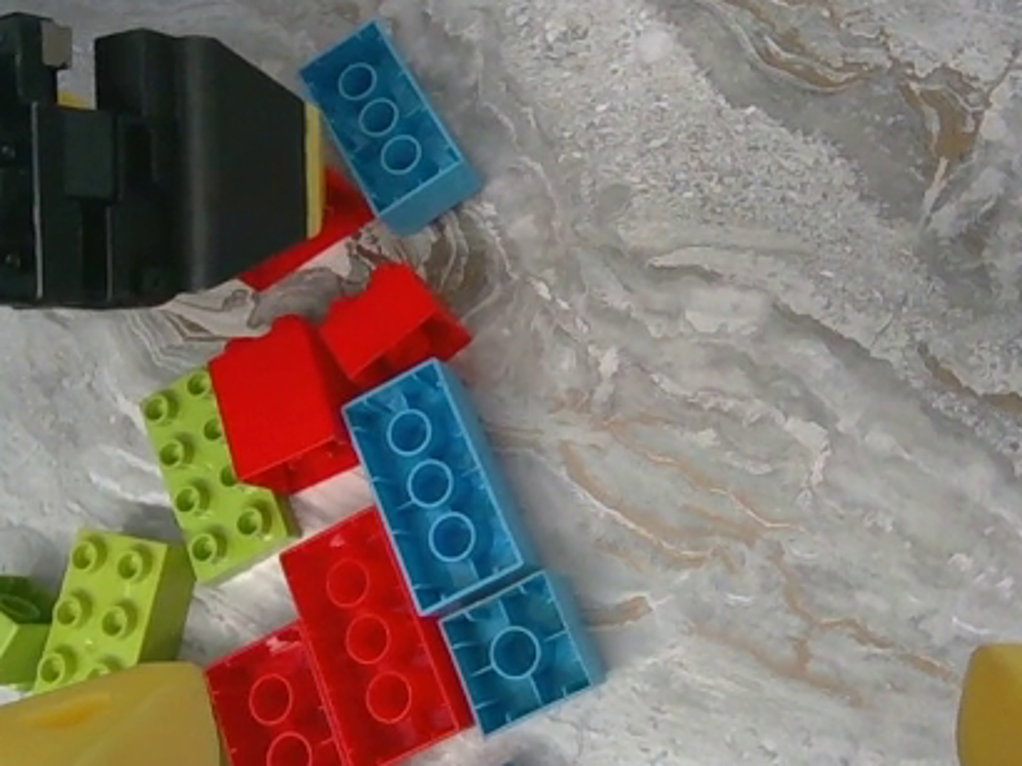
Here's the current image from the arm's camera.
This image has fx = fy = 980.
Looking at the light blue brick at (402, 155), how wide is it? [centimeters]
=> 3.2 cm
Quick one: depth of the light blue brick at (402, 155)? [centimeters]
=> 30.5 cm
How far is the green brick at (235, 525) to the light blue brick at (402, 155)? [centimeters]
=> 12.3 cm
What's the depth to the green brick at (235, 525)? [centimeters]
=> 28.6 cm
